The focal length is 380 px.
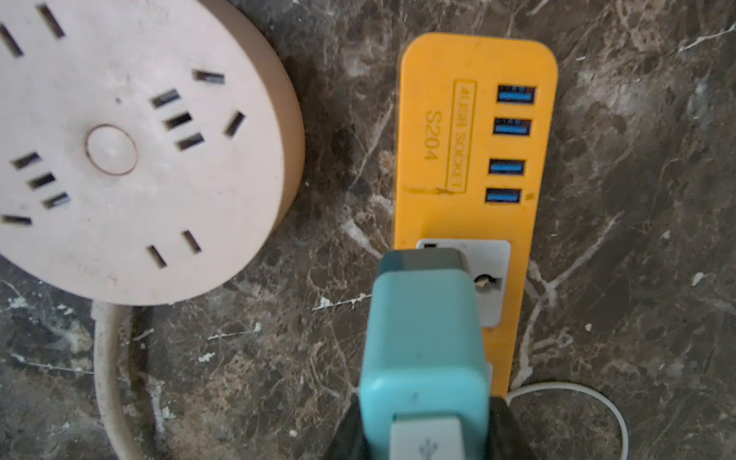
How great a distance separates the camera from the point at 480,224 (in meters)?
0.12

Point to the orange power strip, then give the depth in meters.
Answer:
(475, 128), 0.113 meters

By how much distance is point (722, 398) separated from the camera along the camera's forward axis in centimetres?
19.1

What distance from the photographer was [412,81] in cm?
11.0

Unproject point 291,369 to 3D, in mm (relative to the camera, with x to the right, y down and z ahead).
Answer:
(-33, 61, 192)

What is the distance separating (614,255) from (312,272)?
13.7 centimetres

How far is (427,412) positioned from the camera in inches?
2.95

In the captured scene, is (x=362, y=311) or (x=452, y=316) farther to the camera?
(x=362, y=311)

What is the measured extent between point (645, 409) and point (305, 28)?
0.801ft

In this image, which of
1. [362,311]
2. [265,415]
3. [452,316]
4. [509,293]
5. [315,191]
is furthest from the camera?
[265,415]

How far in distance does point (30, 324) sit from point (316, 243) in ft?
0.41

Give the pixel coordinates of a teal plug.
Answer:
(425, 335)

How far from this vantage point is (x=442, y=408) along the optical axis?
75 millimetres

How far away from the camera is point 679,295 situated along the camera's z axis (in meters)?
0.17

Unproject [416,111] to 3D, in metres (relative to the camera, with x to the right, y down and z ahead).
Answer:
(0.015, -0.034, 0.112)

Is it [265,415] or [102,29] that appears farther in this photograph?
[265,415]

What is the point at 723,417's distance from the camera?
7.75 inches

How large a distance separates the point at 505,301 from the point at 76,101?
14.6 cm

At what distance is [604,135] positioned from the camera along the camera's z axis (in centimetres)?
14.1
